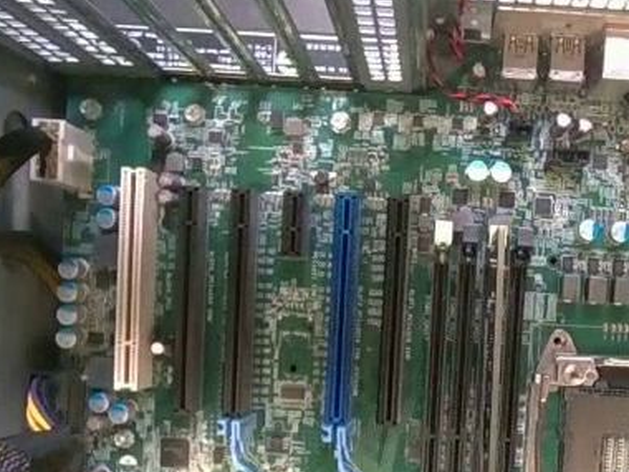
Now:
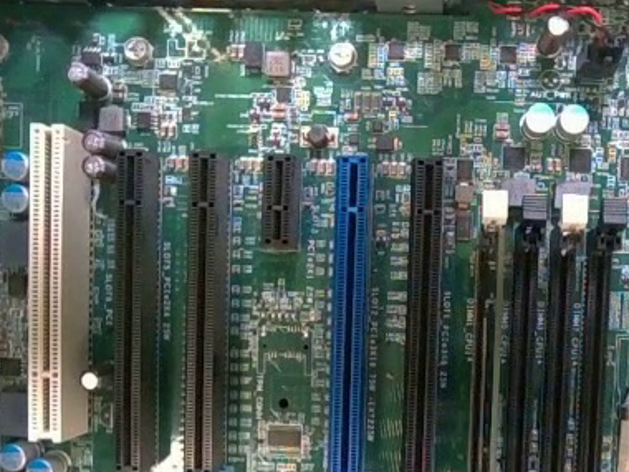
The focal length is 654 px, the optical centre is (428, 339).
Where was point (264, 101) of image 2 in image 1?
[283, 152]
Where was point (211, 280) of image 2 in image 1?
[244, 279]
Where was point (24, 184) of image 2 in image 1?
[112, 208]
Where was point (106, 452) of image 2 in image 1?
[164, 401]
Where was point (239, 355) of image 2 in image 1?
[262, 332]
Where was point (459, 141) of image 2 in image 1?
[421, 184]
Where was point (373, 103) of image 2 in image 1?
[361, 156]
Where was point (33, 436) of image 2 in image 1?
[117, 386]
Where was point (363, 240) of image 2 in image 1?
[353, 253]
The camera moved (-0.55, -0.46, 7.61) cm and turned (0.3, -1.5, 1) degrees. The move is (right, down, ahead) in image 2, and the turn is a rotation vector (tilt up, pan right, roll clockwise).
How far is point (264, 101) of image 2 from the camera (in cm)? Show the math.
Same point in image 1: (283, 152)
Lens distortion: small
Without the rotation = (283, 152) rotated by (-0.3, 1.5, -1) degrees = (298, 159)
Disparity in y = 159 - 101 = 58 px
Pixels from centre = 159 - 339 = -180 px
Depth = (focal length * move down - pixels from centre * move ahead) / disparity = (654 * (-0.46) - (-180) * 7.61) / 58 = (-300.84 - (-1369.8)) / 58 = 1068.96 / 58 = 18.4 cm
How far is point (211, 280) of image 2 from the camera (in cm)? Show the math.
Same point in image 1: (244, 279)
Lens distortion: small
Without the rotation = (244, 279) rotated by (-0.3, 1.5, -1) degrees = (261, 286)
Disparity in x = 261 - 211 = 50 px
Pixels from centre = 261 - 428 = -167 px
Depth = (focal length * move right - pixels from centre * move ahead) / disparity = (654 * (-0.55) - (-167) * 7.61) / 50 = (-359.7 - (-1270.87)) / 50 = 911.17 / 50 = 18.2 cm
